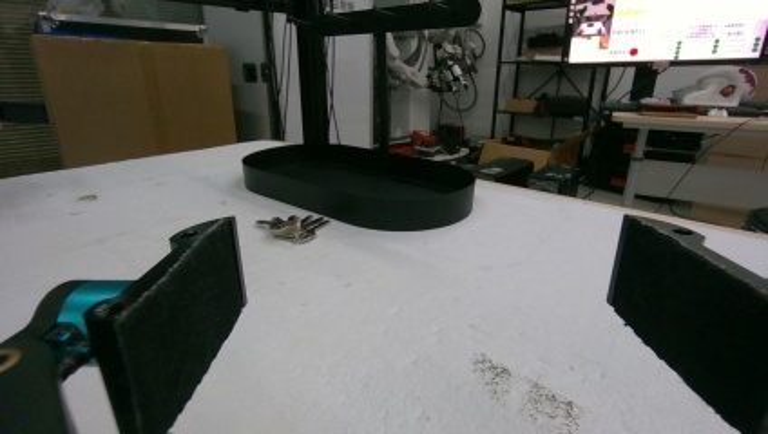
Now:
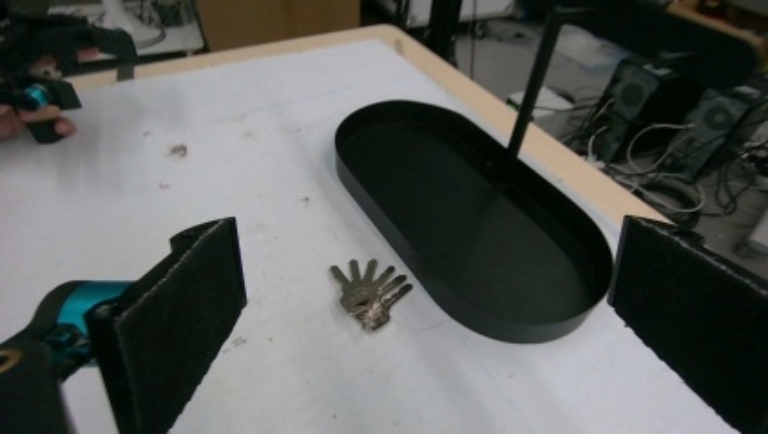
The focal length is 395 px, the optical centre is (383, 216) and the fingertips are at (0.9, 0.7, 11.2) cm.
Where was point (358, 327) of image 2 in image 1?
[289, 243]
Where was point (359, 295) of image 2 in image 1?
[286, 228]
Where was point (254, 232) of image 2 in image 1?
[180, 220]
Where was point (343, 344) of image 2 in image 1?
[278, 252]
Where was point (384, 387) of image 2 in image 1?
[322, 263]
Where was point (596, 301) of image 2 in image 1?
[472, 183]
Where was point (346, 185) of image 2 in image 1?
[257, 191]
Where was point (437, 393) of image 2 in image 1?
[369, 257]
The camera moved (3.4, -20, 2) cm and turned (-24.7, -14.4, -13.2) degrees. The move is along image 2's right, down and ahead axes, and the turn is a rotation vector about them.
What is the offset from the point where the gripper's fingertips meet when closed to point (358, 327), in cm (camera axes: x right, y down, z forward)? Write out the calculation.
Same point in image 1: (289, 243)
Lens distortion: small
Corrected for the turn = (289, 243) rotated by (24.7, 14.4, 13.2) degrees = (404, 56)
Parallax in y = 56 − 327 = -271 px
Pixels from centre = 56 − 216 = -160 px
Depth = (focal length × move down − pixels from centre × move ahead) / parallax = (395 × (-20) − (-160) × 2) / (-271) = (-7900 − (-320)) / (-271) = -7580 / (-271) = 28.0 cm
Right of the camera = (x − centre x) × depth / focal length = (358 − 383) × 28.0 / 395 = -1.8 cm
Down from the camera = (y − centre y) × depth / focal length = (327 − 216) × 28.0 / 395 = 7.9 cm
From the fingertips = (right, down, depth) − fingertips = (-1.8, 7.9, 28.0) − (0.9, 0.7, 11.2) = (-2.7, 7.2, 16.8) cm
Between the fingers? no
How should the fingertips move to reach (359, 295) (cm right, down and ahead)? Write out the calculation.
Same point in image 1: (286, 228)
Lens distortion: small
Corrected for the turn = (286, 228) rotated by (24.7, 14.4, 13.2) degrees = (404, 39)
Parallax in y = 39 − 295 = -256 px
Pixels from centre = 39 − 216 = -177 px
Depth = (focal length × move down − pixels from centre × move ahead) / parallax = (395 × (-20) − (-177) × 2) / (-256) = (-7900 − (-354)) / (-256) = -7546 / (-256) = 29.5 cm
Right of the camera = (x − centre x) × depth / focal length = (359 − 383) × 29.5 / 395 = -1.8 cm
Down from the camera = (y − centre y) × depth / focal length = (295 − 216) × 29.5 / 395 = 5.9 cm
From the fingertips = (right, down, depth) − fingertips = (-1.8, 5.9, 29.5) − (0.9, 0.7, 11.2) = (-2.7, 5.2, 18.3) cm
Between the fingers? no
